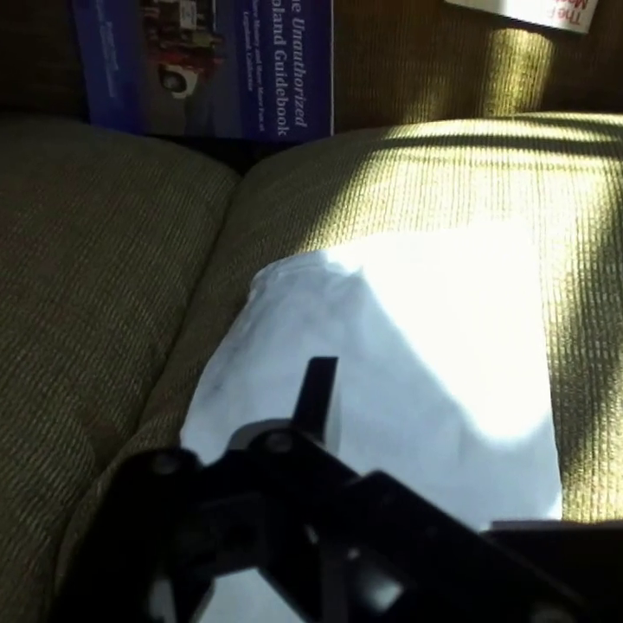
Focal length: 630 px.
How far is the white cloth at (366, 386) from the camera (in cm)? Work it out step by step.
Actual size ≈ 17.9 cm
Endpoints: (192, 401), (547, 372)
Size in pixels = √((547 - 192)² + (401 - 372)²) = 356 px
Depth = focal length · actual size / size in pixels = 630 · 17.9 / 356 = 31.7 cm
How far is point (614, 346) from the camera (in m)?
0.330
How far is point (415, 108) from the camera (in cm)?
57.5
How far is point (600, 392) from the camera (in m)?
0.316
